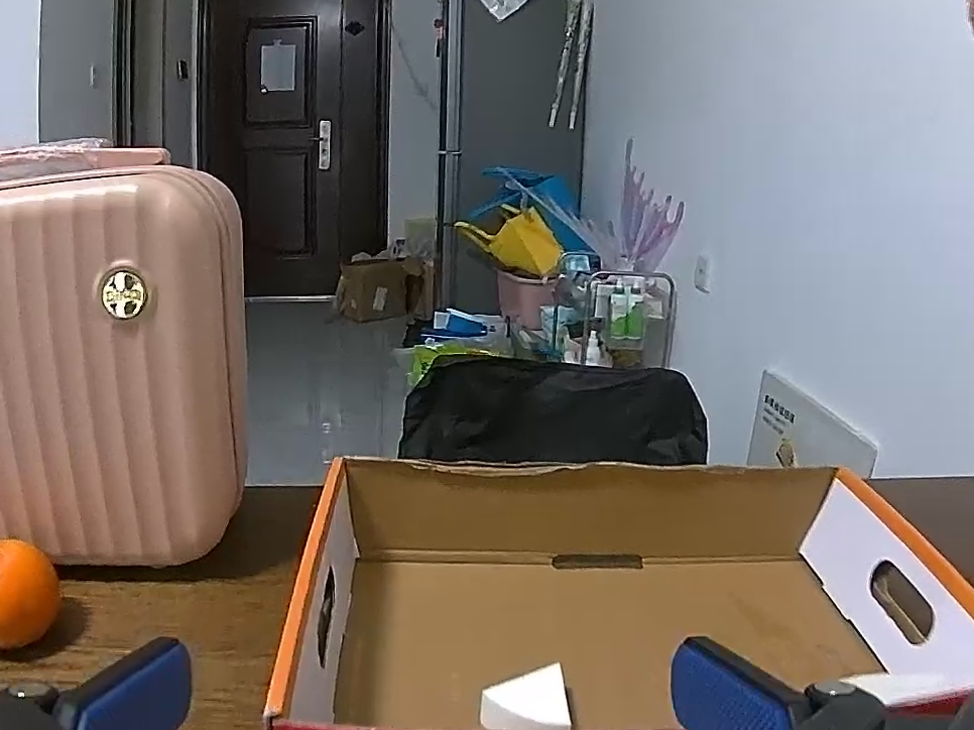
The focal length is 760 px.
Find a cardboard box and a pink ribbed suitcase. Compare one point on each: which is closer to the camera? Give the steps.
Cardboard box: pixel (373, 291), depth: about 408.7 cm
Pink ribbed suitcase: pixel (25, 360), depth: about 36.6 cm
Depths: 36.6 < 408.7
Closer: pink ribbed suitcase
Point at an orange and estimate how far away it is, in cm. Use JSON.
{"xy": [9, 596], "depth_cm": 34.6}
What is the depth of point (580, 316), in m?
2.05
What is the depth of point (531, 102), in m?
2.68
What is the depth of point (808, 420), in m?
1.29
